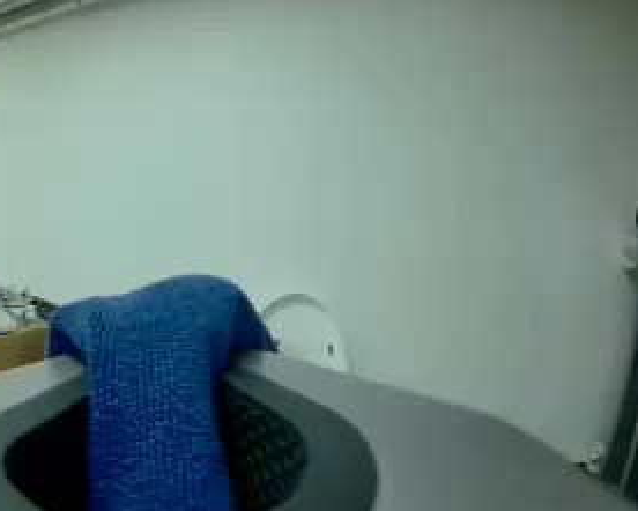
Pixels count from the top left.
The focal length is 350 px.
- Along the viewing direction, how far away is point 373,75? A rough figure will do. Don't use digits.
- One hundred forty-five centimetres
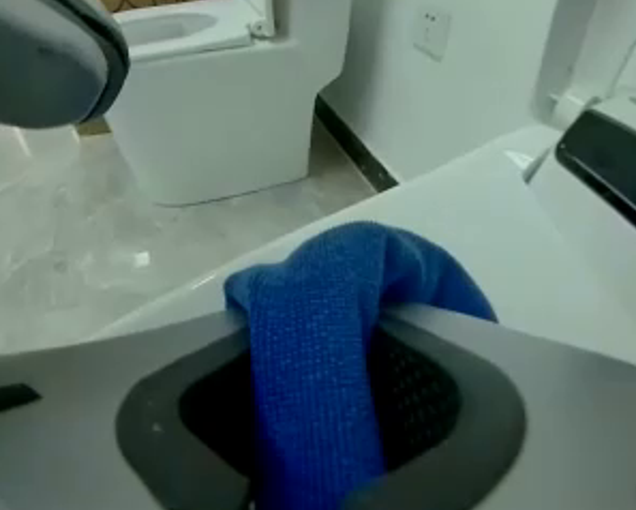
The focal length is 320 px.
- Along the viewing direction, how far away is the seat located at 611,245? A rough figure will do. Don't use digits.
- Thirteen centimetres
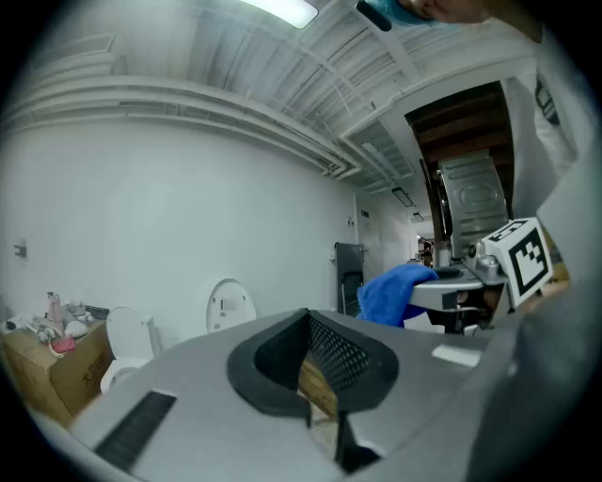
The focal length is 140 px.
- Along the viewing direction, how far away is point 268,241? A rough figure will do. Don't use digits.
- One hundred fifty-one centimetres
